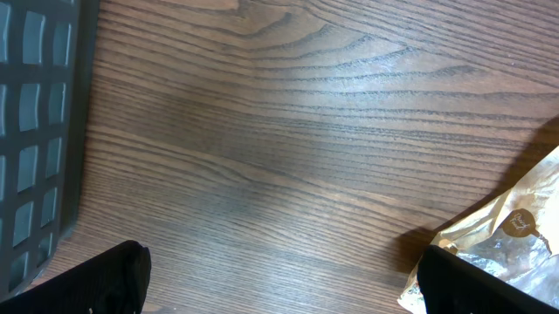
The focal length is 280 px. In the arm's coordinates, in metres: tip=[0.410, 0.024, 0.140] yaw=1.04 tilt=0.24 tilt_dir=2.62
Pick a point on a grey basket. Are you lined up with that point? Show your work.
Grey basket: at (35, 131)
Spot straight below the gripper: (280, 160)
Error right in the image ≈ -0.141 m
Error up in the image ≈ 0.033 m
Image right, in the arm's axes = (cos(yaw), sin(yaw)) = (cos(1.04), sin(1.04)) = (0.506, 0.862)
Image up, in the arm's axes = (-sin(yaw), cos(yaw)) = (-0.862, 0.506)
Move = error right × image right + error up × image up = -0.141 × (0.506, 0.862) + 0.033 × (-0.862, 0.506) = (-0.100, -0.105) m
Goal = tip + move = (0.410, 0.024) + (-0.100, -0.105) = (0.310, -0.081) m
Length of the move = √((-0.100)² + (-0.105)²) = 0.145 m
Lined up (within 0.02 m)? 0.145 ≥ 0.02, so no
